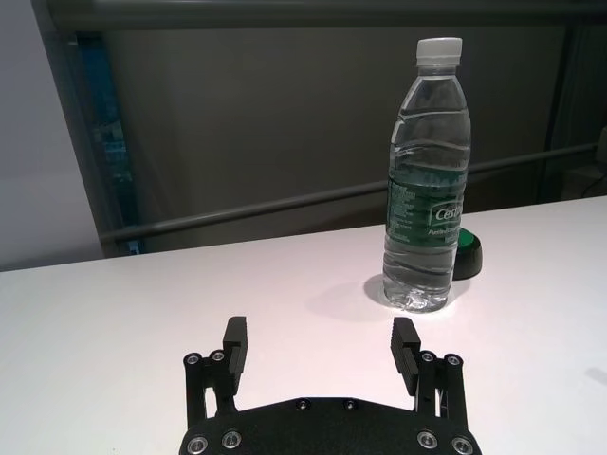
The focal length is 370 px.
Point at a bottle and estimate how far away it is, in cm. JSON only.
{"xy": [431, 135], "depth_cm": 26.9}
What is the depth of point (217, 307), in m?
0.363
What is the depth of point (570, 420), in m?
0.229
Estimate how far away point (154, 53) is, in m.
0.747
